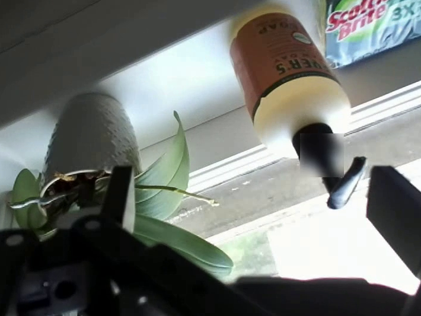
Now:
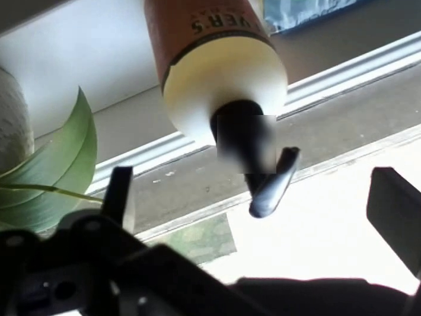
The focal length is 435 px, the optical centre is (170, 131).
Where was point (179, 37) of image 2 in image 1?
[267, 76]
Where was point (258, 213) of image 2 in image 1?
[334, 206]
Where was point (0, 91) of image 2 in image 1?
[116, 115]
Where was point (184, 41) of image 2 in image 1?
[271, 80]
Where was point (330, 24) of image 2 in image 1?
[380, 59]
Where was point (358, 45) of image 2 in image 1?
[404, 78]
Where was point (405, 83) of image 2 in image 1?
out of view
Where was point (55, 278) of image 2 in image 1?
on the gripper
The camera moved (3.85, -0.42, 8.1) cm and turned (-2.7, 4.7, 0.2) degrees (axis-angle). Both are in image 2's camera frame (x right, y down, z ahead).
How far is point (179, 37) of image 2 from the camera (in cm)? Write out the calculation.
Match in image 1: (267, 76)
Lens distortion: small
Without the rotation = (267, 76) rotated by (2.7, -4.7, -0.2) degrees = (230, 56)
Disparity in x = 230 - 179 = 51 px
Pixels from centre = 230 - 170 = 60 px
Depth = (focal length · move right - pixels from centre · move ahead) / disparity = (435 · 3.85 - 60 · 8.1) / 51 = (1674.75 - 486) / 51 = 1188.75 / 51 = 23.3 cm
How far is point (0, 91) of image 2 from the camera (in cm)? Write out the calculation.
Match in image 1: (116, 115)
Lens distortion: small
Without the rotation = (116, 115) rotated by (2.7, -4.7, -0.2) degrees = (79, 94)
Disparity in x = 79 - 0 = 79 px
Pixels from centre = 79 - 170 = -91 px
Depth = (focal length · move right - pixels from centre · move ahead) / disparity = (435 · 3.85 - (-91) · 8.1) / 79 = (1674.75 - (-737.1)) / 79 = 2411.85 / 79 = 30.5 cm
